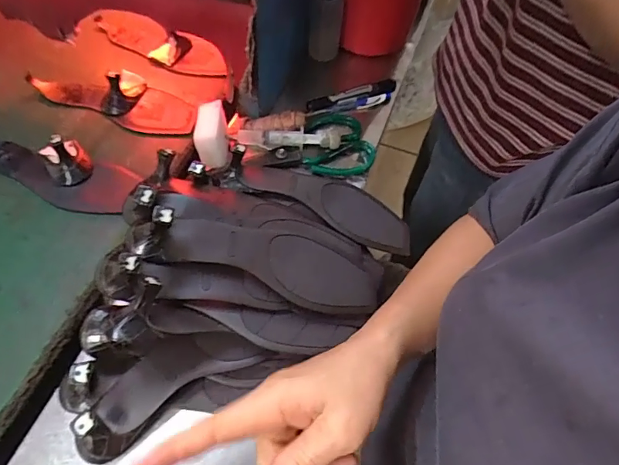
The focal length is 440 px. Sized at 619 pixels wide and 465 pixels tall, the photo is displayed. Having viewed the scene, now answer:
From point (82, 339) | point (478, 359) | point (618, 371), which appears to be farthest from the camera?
point (82, 339)

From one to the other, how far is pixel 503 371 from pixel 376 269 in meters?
0.237

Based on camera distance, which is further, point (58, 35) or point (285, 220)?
point (58, 35)

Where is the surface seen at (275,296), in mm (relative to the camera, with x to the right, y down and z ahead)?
(-32, 61, 423)

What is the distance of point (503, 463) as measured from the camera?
0.222m

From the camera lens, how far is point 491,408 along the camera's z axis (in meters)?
0.243

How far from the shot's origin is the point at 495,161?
22.26 inches

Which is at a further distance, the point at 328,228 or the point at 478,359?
the point at 328,228

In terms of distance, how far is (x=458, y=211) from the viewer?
2.111ft

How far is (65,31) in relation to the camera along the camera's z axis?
589 mm

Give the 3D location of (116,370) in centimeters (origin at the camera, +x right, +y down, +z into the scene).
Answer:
(-17.7, 12.7, 40.8)

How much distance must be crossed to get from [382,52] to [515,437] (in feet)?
2.033

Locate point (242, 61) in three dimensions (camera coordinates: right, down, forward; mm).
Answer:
(-89, -229, 595)

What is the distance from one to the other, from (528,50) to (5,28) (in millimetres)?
691

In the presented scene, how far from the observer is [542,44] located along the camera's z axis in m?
0.470

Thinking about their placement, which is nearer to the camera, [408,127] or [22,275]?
[22,275]

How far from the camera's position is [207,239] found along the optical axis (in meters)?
0.420

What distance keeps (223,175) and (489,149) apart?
33.7 cm

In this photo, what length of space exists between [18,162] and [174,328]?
1.157ft

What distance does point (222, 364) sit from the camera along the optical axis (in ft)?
1.330

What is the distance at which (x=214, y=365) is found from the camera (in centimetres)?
40.4

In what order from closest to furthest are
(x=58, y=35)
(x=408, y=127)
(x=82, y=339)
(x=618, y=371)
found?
(x=618, y=371) → (x=82, y=339) → (x=58, y=35) → (x=408, y=127)

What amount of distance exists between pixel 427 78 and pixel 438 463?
1597mm
